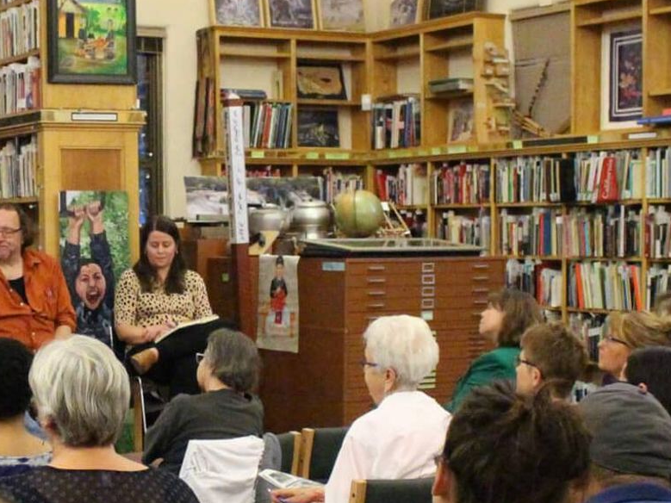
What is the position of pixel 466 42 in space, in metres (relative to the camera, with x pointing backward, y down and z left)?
(-12.00, -1.54, -0.95)

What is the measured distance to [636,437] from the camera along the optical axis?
304 cm

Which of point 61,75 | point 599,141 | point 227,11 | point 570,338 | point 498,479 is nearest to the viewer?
point 498,479

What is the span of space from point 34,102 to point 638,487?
6160 mm

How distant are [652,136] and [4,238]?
4.44 metres

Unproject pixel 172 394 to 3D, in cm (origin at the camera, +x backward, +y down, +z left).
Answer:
(-807, 74, 83)

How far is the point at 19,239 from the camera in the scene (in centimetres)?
749

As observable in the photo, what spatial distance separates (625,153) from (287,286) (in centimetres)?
262

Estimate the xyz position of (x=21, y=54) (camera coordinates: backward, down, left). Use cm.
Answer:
(-882, -111, 176)

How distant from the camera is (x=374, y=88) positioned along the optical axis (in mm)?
12756

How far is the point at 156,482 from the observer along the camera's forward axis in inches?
134

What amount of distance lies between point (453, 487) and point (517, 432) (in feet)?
0.40

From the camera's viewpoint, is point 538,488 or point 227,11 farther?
point 227,11

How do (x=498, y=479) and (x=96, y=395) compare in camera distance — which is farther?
(x=96, y=395)

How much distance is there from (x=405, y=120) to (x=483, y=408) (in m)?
10.1

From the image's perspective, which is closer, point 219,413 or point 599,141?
point 219,413

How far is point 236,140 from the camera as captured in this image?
889 cm

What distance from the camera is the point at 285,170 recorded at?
1244 cm

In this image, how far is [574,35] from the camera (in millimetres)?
10899

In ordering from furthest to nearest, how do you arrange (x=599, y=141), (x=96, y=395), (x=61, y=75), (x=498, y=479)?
(x=599, y=141) → (x=61, y=75) → (x=96, y=395) → (x=498, y=479)

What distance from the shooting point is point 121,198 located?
8.51 m

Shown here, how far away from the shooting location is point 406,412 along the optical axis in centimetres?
451

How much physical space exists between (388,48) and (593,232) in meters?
3.03
